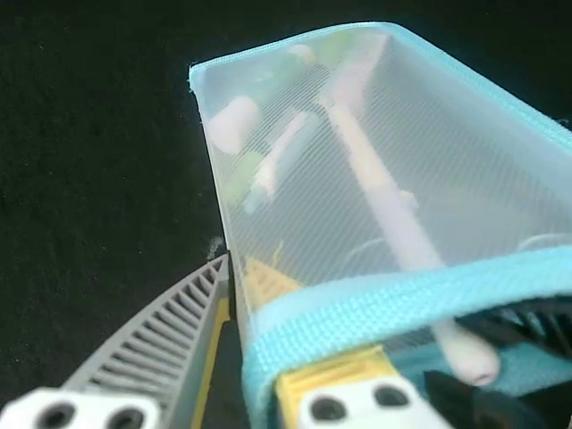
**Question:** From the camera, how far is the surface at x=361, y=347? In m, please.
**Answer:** About 0.075 meters.

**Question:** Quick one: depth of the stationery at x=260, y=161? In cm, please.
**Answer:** About 22.2 centimeters.

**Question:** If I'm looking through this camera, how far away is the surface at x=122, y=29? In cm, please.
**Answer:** About 26.5 centimeters.

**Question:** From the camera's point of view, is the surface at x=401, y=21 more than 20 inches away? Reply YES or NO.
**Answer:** NO.

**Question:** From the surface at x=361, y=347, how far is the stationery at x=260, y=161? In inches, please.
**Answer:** About 6.2 inches.

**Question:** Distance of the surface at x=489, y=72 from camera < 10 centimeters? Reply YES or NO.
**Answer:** NO.

